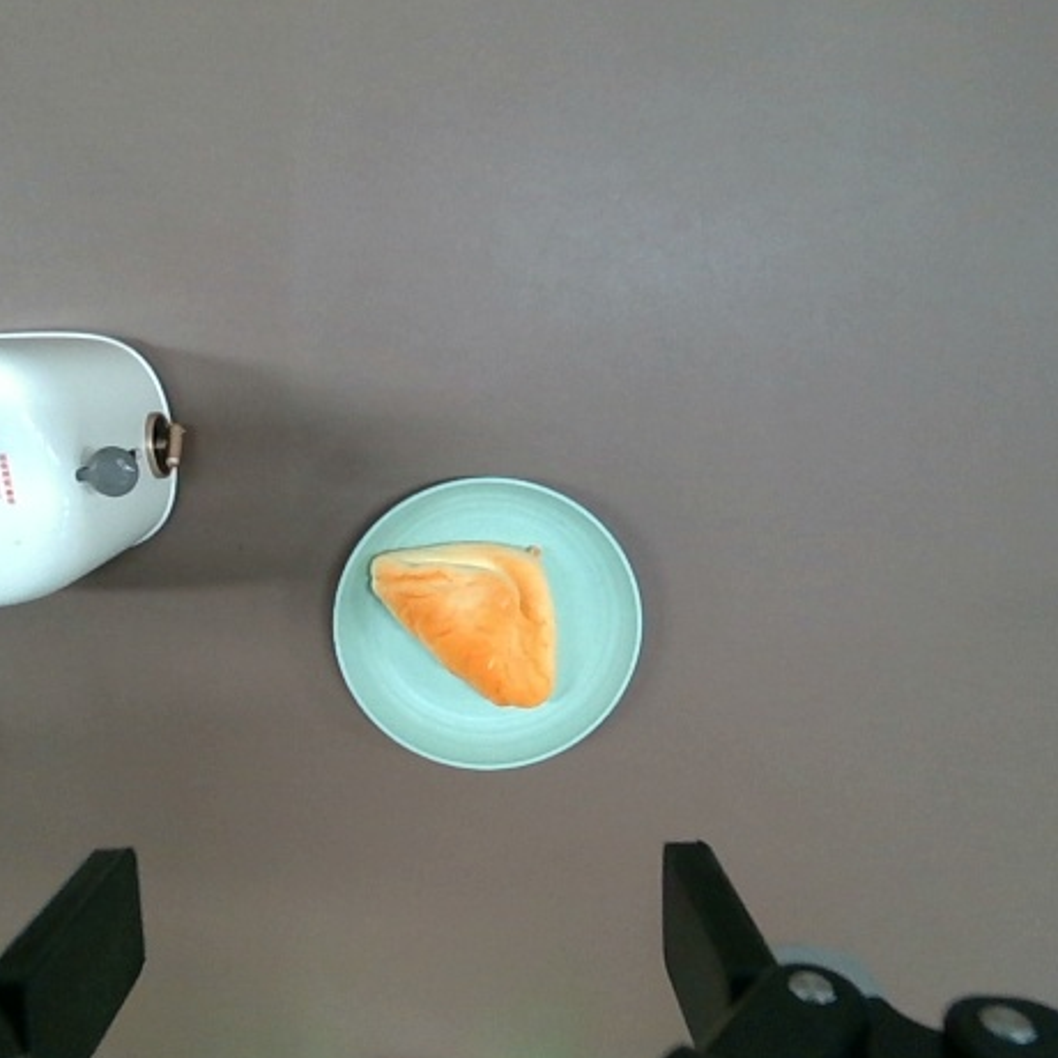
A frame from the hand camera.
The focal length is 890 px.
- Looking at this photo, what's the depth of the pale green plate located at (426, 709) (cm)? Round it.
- 60 centimetres
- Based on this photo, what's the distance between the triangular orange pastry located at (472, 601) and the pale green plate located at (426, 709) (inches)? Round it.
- 4 inches
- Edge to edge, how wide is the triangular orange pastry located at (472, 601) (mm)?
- 97 millimetres
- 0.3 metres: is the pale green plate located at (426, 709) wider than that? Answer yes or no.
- no
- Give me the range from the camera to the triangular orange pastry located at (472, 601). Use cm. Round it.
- 55 centimetres
